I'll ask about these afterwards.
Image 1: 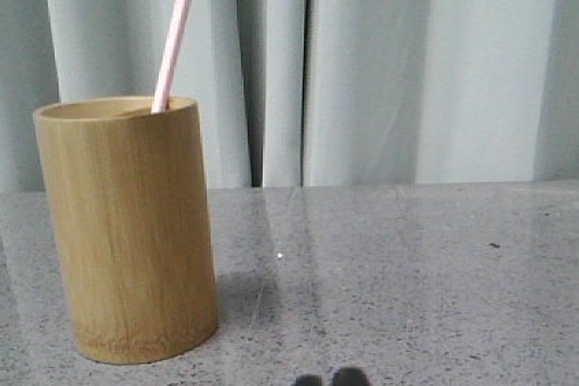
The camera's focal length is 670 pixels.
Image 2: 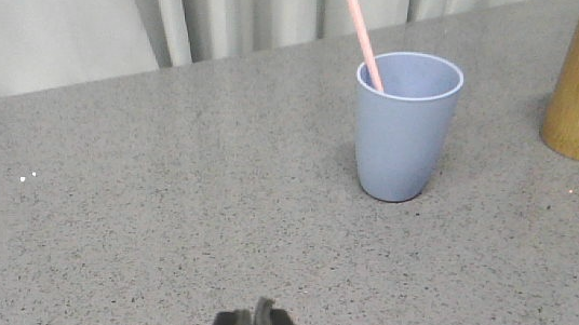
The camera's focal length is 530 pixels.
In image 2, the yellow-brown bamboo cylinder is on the right.
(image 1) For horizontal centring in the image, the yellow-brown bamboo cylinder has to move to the right.
